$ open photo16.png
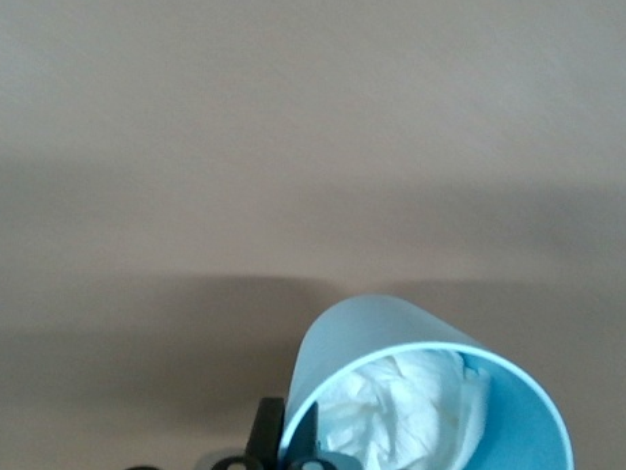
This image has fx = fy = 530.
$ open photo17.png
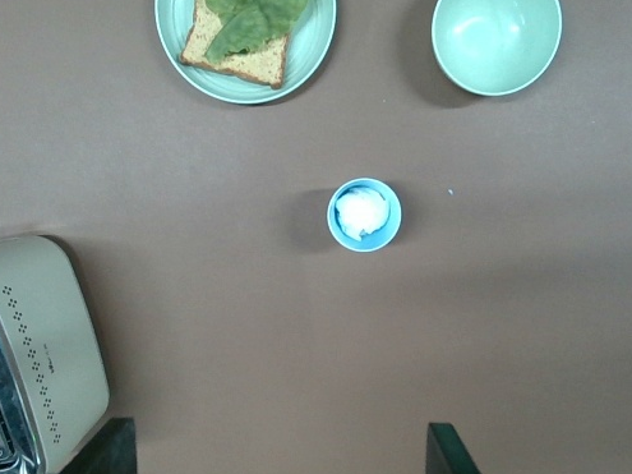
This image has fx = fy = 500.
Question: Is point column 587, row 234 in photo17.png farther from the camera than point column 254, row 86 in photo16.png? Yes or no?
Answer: yes

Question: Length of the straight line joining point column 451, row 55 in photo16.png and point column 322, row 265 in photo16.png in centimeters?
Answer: 10.8

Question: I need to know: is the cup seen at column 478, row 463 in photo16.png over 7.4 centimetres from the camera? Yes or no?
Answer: yes

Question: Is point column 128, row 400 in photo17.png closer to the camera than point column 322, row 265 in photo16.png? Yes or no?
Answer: no

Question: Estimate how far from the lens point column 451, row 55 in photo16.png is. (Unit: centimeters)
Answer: 22.9

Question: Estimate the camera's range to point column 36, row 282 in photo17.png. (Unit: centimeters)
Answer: 51.3

